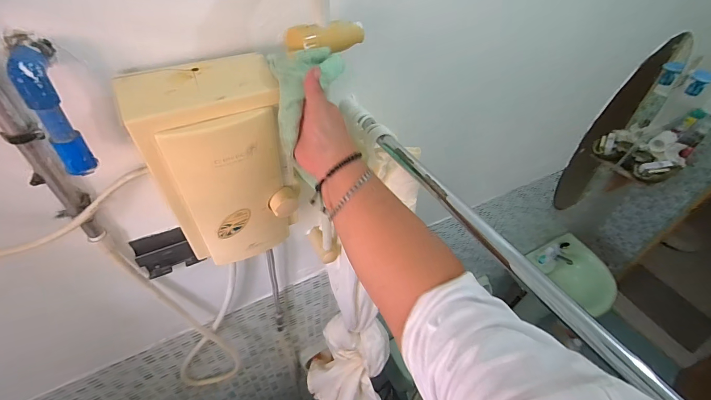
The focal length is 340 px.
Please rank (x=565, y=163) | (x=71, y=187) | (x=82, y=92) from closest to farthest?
(x=82, y=92), (x=71, y=187), (x=565, y=163)

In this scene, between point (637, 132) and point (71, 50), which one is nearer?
point (71, 50)

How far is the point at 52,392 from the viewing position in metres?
0.640

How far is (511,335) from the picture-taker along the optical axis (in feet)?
0.816

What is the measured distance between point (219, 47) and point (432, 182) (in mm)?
314

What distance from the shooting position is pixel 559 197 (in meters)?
2.103

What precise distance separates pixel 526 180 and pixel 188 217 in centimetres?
115.3

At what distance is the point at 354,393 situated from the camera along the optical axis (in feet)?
3.233

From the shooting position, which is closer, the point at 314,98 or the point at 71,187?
the point at 314,98

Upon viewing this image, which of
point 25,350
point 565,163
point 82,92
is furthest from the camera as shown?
point 565,163

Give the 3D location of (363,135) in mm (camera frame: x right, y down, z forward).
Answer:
(12, -100, 523)

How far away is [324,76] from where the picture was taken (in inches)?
14.74

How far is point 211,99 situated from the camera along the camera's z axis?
357 mm

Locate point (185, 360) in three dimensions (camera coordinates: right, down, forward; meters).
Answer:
(-0.404, 0.381, 0.798)

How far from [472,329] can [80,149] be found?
42.9 cm

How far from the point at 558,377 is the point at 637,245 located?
8.305ft

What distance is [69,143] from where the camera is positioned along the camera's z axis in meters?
0.350

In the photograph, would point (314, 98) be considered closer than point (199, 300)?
Yes

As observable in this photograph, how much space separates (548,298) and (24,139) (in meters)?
0.558

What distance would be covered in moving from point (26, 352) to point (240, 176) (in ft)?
1.827

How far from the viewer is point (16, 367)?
1.959 ft

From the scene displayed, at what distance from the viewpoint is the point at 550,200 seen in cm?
133.0

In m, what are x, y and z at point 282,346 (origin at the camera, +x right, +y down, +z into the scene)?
(-0.211, 0.426, 0.975)
